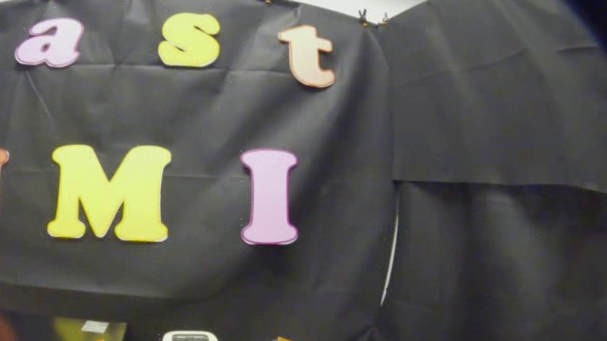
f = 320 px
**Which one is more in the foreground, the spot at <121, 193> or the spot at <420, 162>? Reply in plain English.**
The spot at <121, 193> is closer.

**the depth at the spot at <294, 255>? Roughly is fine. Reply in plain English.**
0.90 m from the camera.

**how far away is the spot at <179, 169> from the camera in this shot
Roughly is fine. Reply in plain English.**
0.82 m or so.

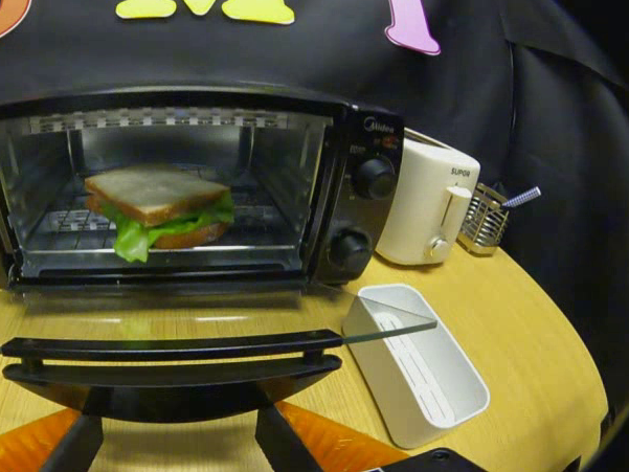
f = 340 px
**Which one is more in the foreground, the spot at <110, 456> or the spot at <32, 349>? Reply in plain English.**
The spot at <32, 349> is closer.

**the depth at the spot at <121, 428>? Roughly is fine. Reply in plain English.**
0.14 m from the camera.

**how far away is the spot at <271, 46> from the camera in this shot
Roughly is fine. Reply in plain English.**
0.56 m or so.

